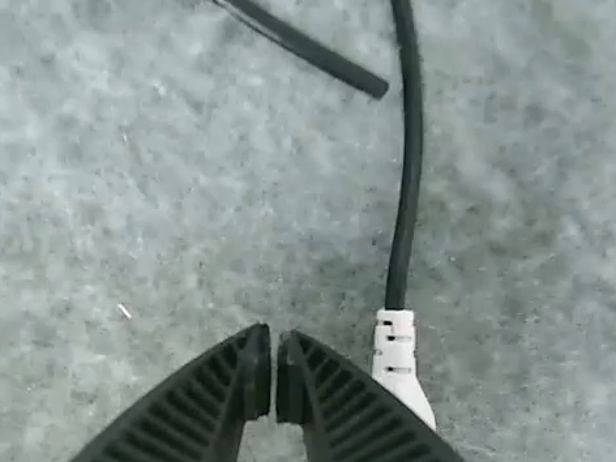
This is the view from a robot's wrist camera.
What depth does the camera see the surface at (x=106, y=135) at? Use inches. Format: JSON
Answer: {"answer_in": 5.7}
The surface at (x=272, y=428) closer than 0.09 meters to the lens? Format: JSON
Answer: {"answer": false}
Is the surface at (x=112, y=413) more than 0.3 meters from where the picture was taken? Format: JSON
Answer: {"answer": false}
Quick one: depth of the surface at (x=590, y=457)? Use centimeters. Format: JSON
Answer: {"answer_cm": 16.3}
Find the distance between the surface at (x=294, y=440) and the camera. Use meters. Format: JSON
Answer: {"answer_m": 0.149}
